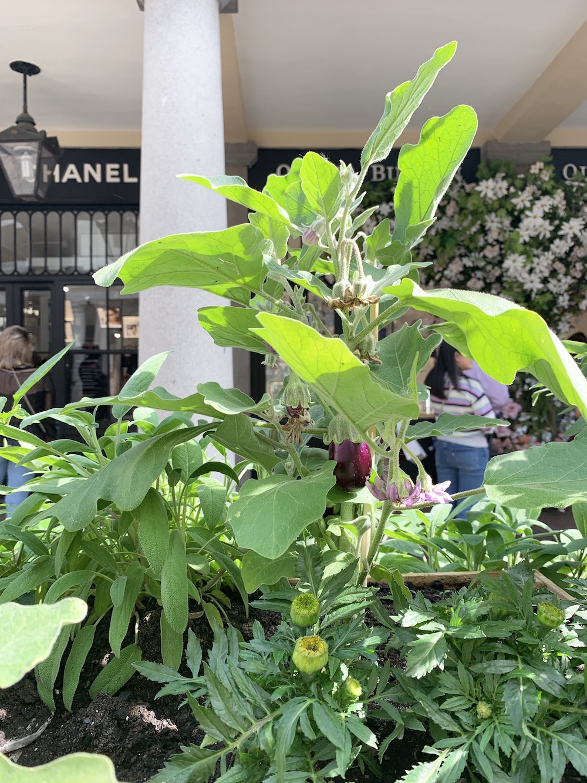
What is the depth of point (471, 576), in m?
0.909
